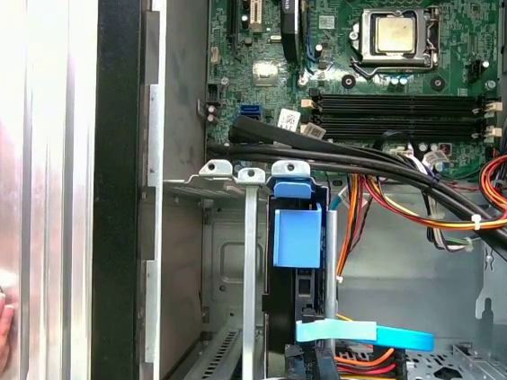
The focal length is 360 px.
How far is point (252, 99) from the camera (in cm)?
30.1
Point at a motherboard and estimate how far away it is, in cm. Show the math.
Pixel: (392, 74)
Edge pixels: (208, 88), (497, 88)
Size in pixels = 497 − 208 = 289 px
True size ≈ 24.2 cm
Depth = focal length × true size ÷ size in pixels = 360 × 24.2 ÷ 289 = 30.1 cm
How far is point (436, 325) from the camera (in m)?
0.31
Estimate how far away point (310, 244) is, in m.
0.16
